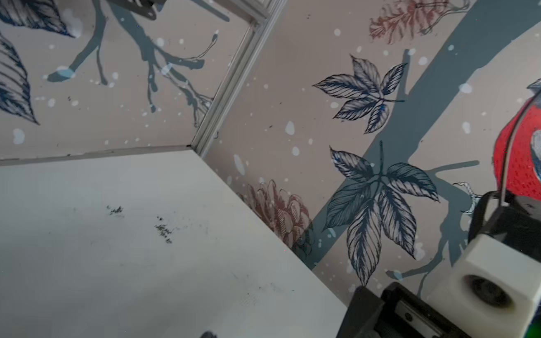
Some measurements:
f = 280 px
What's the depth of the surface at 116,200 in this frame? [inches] Roughly 22.0 inches.
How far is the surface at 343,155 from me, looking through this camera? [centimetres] Roughly 71.5 centimetres.
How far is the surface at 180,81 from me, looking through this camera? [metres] Roughly 0.727 metres.
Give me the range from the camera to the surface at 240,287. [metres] Roughly 0.558 metres.
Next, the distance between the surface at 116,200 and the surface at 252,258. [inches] Roughly 11.9 inches.
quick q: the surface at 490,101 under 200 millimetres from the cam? No.
